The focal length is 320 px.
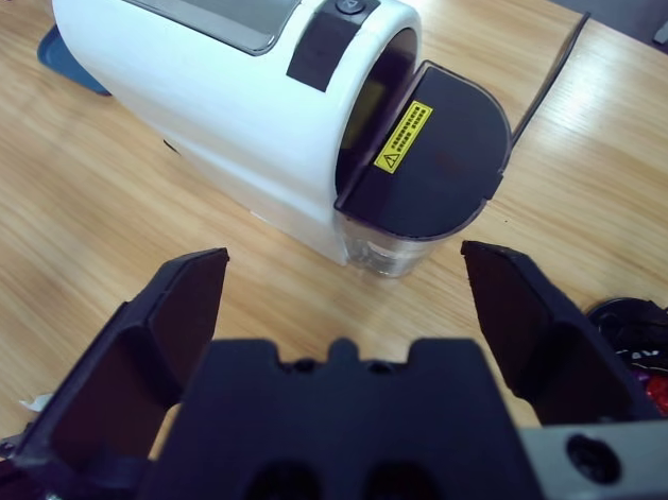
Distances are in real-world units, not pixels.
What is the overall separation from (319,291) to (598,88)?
397 millimetres

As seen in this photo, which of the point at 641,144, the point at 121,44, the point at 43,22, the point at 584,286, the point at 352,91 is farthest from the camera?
the point at 43,22

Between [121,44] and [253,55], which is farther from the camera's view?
[121,44]

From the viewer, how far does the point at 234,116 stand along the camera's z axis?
163 mm

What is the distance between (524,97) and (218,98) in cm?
35.8

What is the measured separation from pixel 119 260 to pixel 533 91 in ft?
1.688

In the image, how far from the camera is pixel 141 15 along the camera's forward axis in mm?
157

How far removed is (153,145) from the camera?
0.399m

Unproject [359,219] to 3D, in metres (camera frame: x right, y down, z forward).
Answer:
(0.014, -0.017, 0.172)

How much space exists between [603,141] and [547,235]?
0.131 meters

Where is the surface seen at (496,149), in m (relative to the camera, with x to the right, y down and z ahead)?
(0.089, -0.055, 0.172)

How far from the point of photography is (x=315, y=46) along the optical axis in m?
0.133

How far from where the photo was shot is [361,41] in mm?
130

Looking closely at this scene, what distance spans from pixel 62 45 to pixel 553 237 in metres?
0.692

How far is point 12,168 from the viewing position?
16.29 inches

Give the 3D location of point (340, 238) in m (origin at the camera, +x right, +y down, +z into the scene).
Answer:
(0.005, -0.009, 0.238)

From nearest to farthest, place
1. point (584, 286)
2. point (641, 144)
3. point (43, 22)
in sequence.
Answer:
1. point (584, 286)
2. point (641, 144)
3. point (43, 22)

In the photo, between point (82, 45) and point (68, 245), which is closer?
point (82, 45)

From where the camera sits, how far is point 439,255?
331mm

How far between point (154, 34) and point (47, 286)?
355 mm

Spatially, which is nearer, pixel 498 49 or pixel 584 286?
pixel 584 286

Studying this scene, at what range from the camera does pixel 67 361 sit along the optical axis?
0.343 meters

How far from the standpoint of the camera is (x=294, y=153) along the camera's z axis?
15.7 cm
